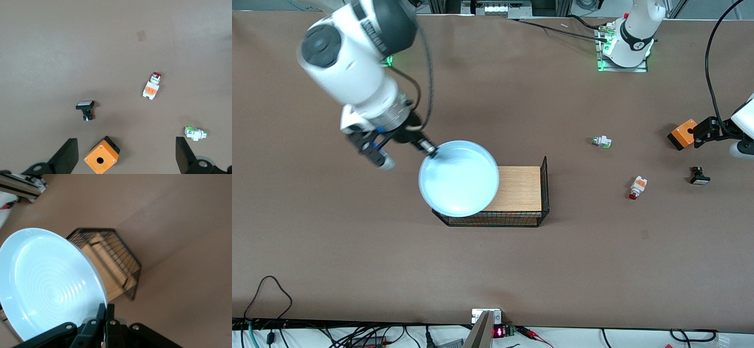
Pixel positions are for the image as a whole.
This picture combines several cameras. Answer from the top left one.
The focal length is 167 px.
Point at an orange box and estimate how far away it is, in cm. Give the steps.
Position in the image: (101, 155)
Edge pixels: (93, 146), (112, 165)
Apparent span = sqrt((112 - 93)**2 + (165 - 146)**2) = 27 px
Actual span ~ 7.8 cm
Distance = focal length * actual span / apparent span = 167 * 7.8 / 27 = 48.2 cm
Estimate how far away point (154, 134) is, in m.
0.54
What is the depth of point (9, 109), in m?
0.56
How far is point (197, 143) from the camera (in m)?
0.54
